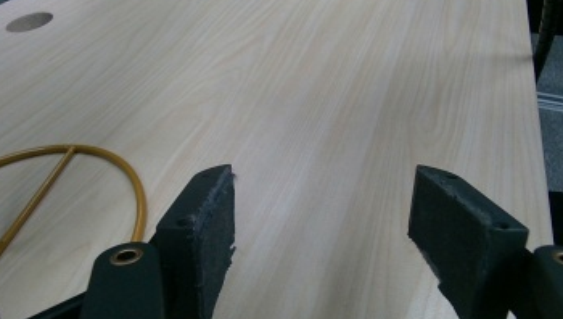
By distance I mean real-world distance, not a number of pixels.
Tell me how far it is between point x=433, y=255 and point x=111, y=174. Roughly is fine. The 3D distance between point x=433, y=255 and point x=111, y=174 comes to 21 centimetres.
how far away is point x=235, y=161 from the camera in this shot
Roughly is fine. The range from the camera to point x=235, y=161 is 23 centimetres.
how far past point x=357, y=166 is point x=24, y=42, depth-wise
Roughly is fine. Along the optical axis, point x=24, y=42 is offset behind point x=357, y=166 by 15 centimetres.
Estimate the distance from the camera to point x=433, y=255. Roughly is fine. The estimated depth of point x=433, y=255 from the camera is 9 centimetres.
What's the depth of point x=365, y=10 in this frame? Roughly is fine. The distance from the camera to point x=365, y=10 comes out to 37 centimetres.
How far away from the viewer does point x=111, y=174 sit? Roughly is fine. The distance from the camera to point x=111, y=174 comes out to 23 centimetres.
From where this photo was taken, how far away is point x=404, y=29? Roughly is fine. By my estimate, point x=404, y=29 is 33 centimetres from the camera.
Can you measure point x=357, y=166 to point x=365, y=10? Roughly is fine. In the real scene, point x=357, y=166 and point x=365, y=10 are separated by 22 centimetres, point to point.
